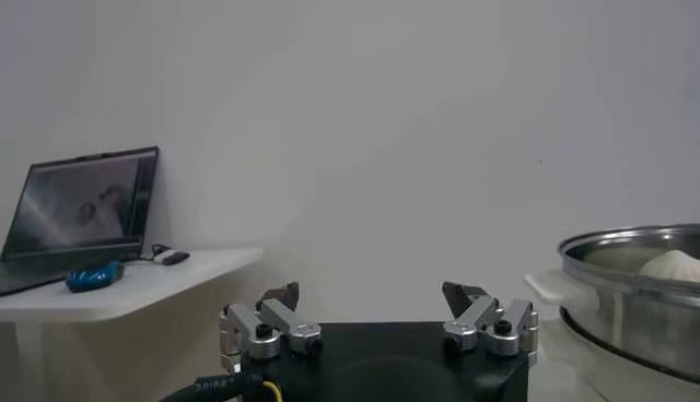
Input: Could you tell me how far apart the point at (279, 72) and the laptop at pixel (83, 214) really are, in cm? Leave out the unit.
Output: 51
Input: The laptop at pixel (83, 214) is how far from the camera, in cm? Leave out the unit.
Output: 75
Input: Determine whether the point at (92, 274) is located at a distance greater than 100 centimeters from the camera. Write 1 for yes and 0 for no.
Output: 0
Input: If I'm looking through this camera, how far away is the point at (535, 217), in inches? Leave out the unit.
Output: 24
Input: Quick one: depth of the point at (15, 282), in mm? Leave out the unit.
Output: 542
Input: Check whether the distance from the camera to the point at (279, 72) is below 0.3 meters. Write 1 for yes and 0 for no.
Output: 0
